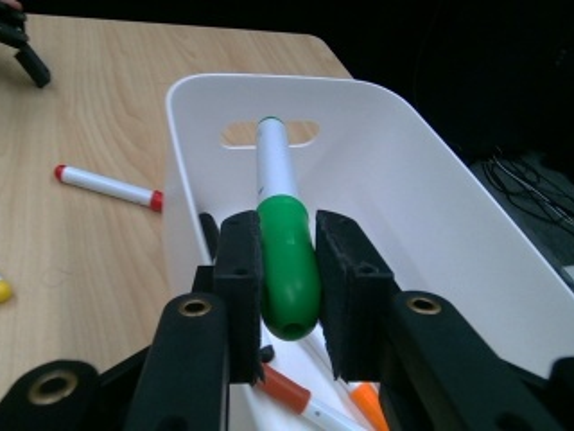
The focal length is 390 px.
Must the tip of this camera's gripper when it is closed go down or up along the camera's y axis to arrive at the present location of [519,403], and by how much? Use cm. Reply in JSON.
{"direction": "down", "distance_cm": 1.7}

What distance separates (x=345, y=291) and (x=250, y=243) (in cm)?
2.4

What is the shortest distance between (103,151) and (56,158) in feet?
0.14

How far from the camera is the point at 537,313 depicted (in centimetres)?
22.8

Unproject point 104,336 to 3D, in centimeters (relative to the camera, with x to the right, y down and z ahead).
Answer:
(-12.9, 8.6, 26.5)

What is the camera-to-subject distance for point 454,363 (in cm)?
5.8

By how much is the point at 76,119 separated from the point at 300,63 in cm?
34.8

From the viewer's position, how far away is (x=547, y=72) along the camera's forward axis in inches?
56.64

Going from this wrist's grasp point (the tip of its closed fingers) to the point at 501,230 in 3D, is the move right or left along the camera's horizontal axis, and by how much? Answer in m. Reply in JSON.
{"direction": "right", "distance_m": 0.127}

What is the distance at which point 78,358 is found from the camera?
25.1cm

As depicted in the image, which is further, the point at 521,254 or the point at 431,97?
the point at 431,97

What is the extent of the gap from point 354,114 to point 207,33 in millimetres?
372

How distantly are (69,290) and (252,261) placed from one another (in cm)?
25.5

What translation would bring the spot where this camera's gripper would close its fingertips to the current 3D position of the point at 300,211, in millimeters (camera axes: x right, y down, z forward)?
(5, -8, 9)

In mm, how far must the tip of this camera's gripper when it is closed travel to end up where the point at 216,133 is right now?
185

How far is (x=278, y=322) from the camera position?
0.09 meters

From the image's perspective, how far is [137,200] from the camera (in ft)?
1.10

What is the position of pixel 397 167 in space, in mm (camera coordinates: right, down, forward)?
(83, -36, 306)

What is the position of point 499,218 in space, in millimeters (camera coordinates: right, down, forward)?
(126, 2, 242)

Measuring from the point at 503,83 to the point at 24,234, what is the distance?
1575 mm

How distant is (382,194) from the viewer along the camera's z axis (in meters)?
0.32

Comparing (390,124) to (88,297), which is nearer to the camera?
(88,297)

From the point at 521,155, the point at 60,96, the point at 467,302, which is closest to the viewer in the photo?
the point at 467,302

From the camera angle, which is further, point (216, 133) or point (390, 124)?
point (390, 124)

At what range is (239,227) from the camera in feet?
0.31

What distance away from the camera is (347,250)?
8.4 centimetres

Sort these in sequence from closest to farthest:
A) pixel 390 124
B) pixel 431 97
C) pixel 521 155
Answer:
pixel 390 124 < pixel 431 97 < pixel 521 155
